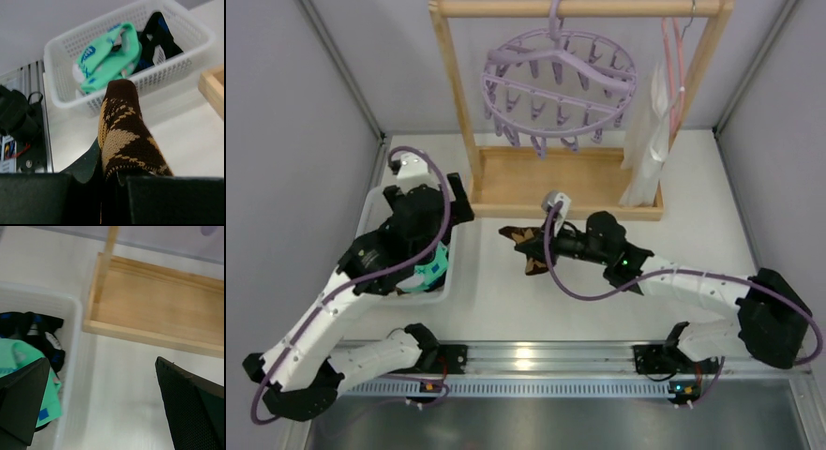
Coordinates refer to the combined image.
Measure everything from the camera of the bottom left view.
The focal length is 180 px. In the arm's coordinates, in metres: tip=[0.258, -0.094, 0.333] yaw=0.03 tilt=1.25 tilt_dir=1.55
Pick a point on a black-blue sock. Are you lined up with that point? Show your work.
Black-blue sock: at (44, 324)
Where the gripper would land, going straight down: (81, 394)
Error right in the image ≈ -0.085 m
Error up in the image ≈ 0.127 m
Image right, in the arm's axes = (cos(yaw), sin(yaw)) = (cos(0.03), sin(0.03)) = (1.000, 0.030)
Image up, in the arm's axes = (-sin(yaw), cos(yaw)) = (-0.030, 1.000)
Move = error right × image right + error up × image up = -0.085 × (1.000, 0.030) + 0.127 × (-0.030, 1.000) = (-0.089, 0.124) m
Goal = tip + move = (0.258, -0.094) + (-0.089, 0.124) = (0.169, 0.030) m
Length of the move = √((-0.089)² + 0.124²) = 0.153 m
Lined up (within 0.02 m)? 0.153 ≥ 0.02, so no
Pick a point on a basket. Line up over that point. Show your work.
Basket: at (17, 291)
Where the gripper would land, going straight down: (81, 394)
Error right in the image ≈ -0.156 m
Error up in the image ≈ 0.211 m
Image right, in the arm's axes = (cos(yaw), sin(yaw)) = (cos(0.03), sin(0.03)) = (1.000, 0.030)
Image up, in the arm's axes = (-sin(yaw), cos(yaw)) = (-0.030, 1.000)
Move = error right × image right + error up × image up = -0.156 × (1.000, 0.030) + 0.211 × (-0.030, 1.000) = (-0.162, 0.206) m
Goal = tip + move = (0.258, -0.094) + (-0.162, 0.206) = (0.096, 0.112) m
Length of the move = √((-0.162)² + 0.206²) = 0.262 m
Lined up to begin with (within 0.02 m)? 0.262 ≥ 0.02, so no
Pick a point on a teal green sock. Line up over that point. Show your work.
Teal green sock: at (13, 366)
Where the gripper would land, going straight down: (81, 394)
Error right in the image ≈ -0.127 m
Error up in the image ≈ 0.034 m
Image right, in the arm's axes = (cos(yaw), sin(yaw)) = (cos(0.03), sin(0.03)) = (1.000, 0.030)
Image up, in the arm's axes = (-sin(yaw), cos(yaw)) = (-0.030, 1.000)
Move = error right × image right + error up × image up = -0.127 × (1.000, 0.030) + 0.034 × (-0.030, 1.000) = (-0.128, 0.030) m
Goal = tip + move = (0.258, -0.094) + (-0.128, 0.030) = (0.130, -0.064) m
Length of the move = √((-0.128)² + 0.030²) = 0.131 m
Lined up to begin with (within 0.02 m)? 0.131 ≥ 0.02, so no
